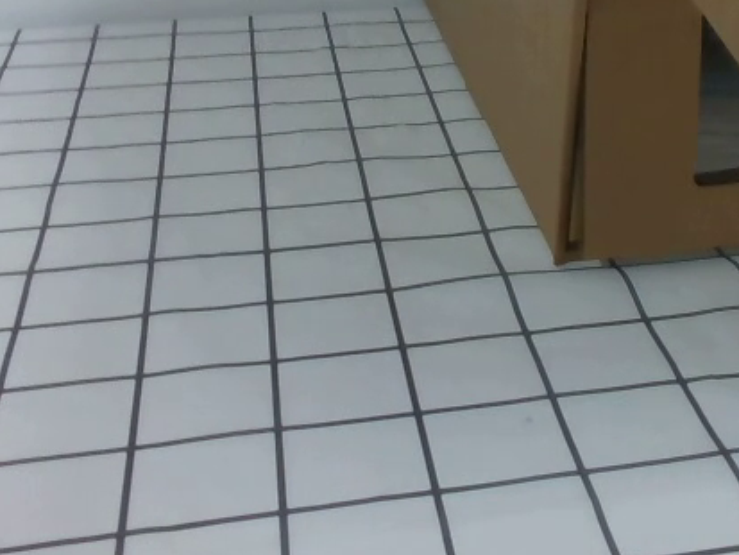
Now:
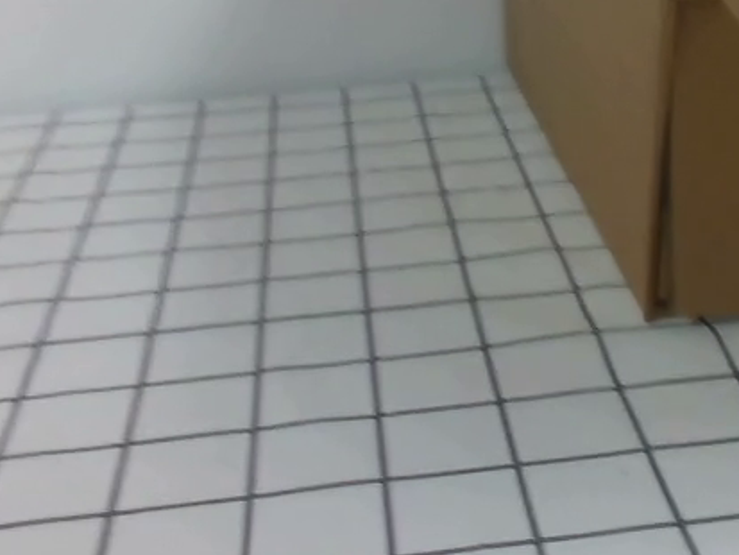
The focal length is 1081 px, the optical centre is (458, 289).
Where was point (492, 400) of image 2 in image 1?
[395, 344]
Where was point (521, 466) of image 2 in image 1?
[422, 414]
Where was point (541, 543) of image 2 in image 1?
[439, 494]
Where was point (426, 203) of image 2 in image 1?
[334, 139]
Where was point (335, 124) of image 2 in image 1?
[240, 54]
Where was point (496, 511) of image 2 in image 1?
[394, 460]
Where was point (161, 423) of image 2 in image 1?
[37, 369]
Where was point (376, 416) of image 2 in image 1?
[272, 361]
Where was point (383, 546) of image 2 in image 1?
[274, 499]
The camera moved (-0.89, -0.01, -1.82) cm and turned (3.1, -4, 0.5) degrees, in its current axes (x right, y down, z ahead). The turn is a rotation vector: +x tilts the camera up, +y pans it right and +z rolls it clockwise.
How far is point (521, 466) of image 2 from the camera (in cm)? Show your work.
Same point in image 1: (422, 414)
Lens distortion: small
Without the rotation = (422, 414) rotated by (-3.1, 4, -0.5) degrees = (499, 474)
Shift in x = 499 - 521 = -22 px
Pixels from centre = 499 - 458 = 41 px
Depth = (focal length * move right - pixels from centre * move ahead) / shift = (1081 * (-0.89) - 41 * (-1.82)) / (-22) = (-962.09 - (-74.62)) / (-22) = -887.47 / (-22) = 40.3 cm
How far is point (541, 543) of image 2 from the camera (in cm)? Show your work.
Same point in image 1: (439, 494)
Lens distortion: small
Without the rotation = (439, 494) rotated by (-3.1, 4, -0.5) degrees = (517, 555)
Shift in x = 517 - 541 = -24 px
Pixels from centre = 517 - 458 = 59 px
Depth = (focal length * move right - pixels from centre * move ahead) / shift = (1081 * (-0.89) - 59 * (-1.82)) / (-24) = (-962.09 - (-107.38)) / (-24) = -854.71 / (-24) = 35.6 cm
